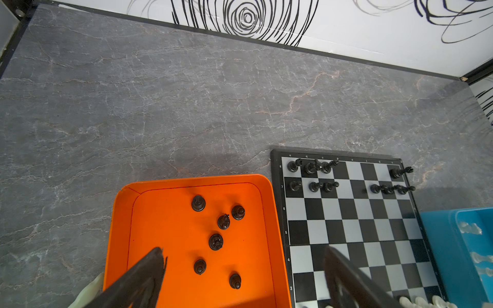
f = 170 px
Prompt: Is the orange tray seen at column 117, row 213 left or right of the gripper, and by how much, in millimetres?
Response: 136 mm to the left

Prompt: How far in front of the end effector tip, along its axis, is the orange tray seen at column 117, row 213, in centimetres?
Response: around 8.2 cm

